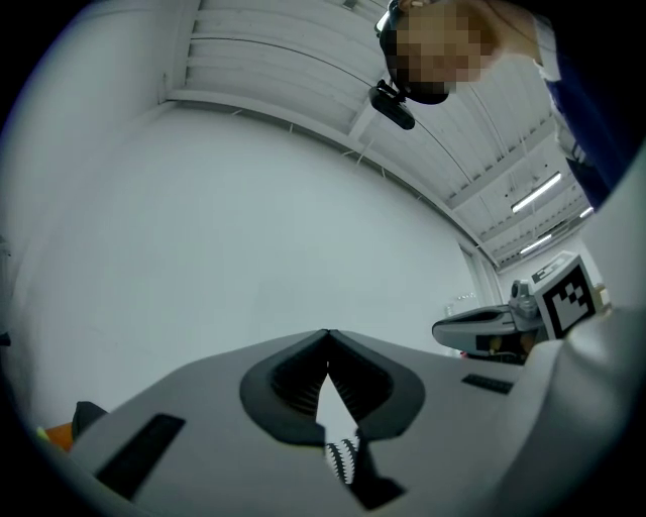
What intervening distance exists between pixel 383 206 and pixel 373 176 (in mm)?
475

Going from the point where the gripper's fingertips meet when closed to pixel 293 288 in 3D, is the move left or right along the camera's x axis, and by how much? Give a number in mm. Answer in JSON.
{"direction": "left", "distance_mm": 134}

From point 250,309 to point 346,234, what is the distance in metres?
0.62

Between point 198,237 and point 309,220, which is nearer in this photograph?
point 198,237

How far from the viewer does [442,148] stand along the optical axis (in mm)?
1272

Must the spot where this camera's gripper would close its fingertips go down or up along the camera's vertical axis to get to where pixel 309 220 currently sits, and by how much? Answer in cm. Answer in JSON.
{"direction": "up", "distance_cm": 25.5}

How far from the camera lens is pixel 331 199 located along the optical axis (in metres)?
0.94

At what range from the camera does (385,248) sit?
972mm

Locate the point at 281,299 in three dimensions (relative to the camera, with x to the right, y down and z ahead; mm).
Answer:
(-165, 155, 556)

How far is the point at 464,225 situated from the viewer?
2159 millimetres

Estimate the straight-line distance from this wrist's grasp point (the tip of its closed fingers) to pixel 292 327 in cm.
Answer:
48.1

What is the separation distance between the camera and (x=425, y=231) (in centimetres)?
144.5

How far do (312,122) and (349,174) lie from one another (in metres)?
0.57

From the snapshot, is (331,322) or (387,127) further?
(387,127)

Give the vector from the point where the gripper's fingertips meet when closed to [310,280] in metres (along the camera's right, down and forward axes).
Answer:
(-0.069, 0.039, 0.534)

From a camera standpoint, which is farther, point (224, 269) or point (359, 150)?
point (359, 150)

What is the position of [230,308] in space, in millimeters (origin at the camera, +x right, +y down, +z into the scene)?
(-324, 172, 463)

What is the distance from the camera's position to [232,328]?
44.0 cm

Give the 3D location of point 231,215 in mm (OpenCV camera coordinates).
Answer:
(-412, -192, 601)

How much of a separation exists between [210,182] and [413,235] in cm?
153.5

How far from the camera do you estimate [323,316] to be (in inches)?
23.60

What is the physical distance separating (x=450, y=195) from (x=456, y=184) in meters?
0.22

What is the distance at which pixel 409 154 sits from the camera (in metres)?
1.41

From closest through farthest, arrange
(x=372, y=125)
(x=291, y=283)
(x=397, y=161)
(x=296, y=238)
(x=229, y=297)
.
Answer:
(x=229, y=297), (x=291, y=283), (x=296, y=238), (x=372, y=125), (x=397, y=161)

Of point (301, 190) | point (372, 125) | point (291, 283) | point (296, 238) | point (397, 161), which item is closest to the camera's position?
point (291, 283)

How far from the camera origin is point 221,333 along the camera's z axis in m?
0.42

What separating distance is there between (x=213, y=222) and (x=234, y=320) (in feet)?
1.34
